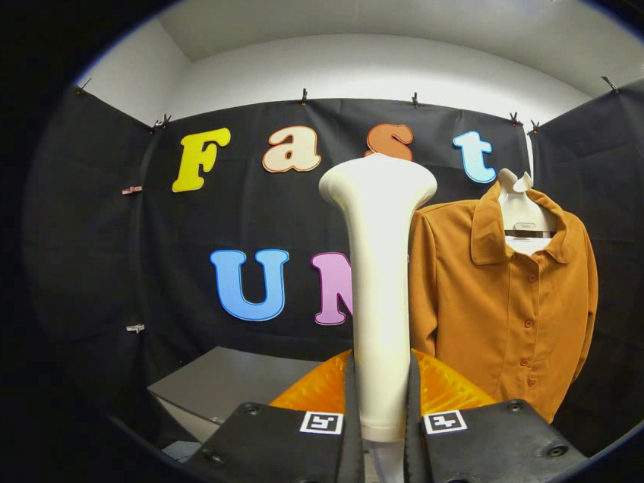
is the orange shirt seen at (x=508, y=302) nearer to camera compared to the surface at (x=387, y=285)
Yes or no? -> no
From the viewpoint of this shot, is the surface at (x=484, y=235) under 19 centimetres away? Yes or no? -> no
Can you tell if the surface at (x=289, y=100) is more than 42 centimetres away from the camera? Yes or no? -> yes
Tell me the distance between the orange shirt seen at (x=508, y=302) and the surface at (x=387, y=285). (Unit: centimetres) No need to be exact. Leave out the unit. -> 37
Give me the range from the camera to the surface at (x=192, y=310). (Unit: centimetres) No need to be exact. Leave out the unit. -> 92
